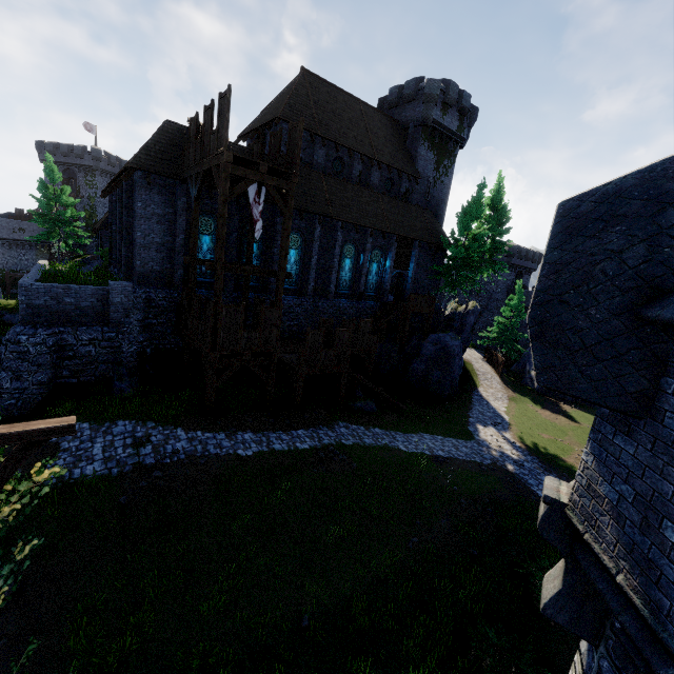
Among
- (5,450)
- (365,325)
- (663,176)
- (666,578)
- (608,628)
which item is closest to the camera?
(666,578)

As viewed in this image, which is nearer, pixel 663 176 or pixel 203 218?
pixel 663 176

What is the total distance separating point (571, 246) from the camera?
3.15 metres

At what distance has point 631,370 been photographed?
9.29 ft

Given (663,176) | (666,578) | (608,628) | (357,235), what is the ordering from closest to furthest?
(666,578) < (663,176) < (608,628) < (357,235)

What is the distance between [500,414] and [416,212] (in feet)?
65.0

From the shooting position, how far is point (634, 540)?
2.69 meters

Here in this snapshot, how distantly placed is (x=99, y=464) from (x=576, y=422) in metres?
34.6

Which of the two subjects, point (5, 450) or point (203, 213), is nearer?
point (5, 450)

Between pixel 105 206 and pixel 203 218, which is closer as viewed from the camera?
pixel 203 218

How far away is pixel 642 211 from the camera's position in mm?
2756

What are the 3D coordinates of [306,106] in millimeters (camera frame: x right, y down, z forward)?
(-2267, -17380, 25453)

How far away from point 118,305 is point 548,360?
19194mm

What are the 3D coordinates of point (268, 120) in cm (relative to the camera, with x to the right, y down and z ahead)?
(-497, -1559, 2428)

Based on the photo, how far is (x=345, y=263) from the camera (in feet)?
87.7

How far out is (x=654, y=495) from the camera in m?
2.58

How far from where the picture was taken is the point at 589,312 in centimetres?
305

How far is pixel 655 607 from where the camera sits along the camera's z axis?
243 centimetres

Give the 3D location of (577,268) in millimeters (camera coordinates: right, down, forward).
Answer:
(2223, -637, 3113)

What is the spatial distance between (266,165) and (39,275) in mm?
13970

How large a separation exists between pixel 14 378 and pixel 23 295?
3.70 metres

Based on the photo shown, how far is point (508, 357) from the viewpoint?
47.6m

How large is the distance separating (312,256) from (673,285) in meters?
22.6
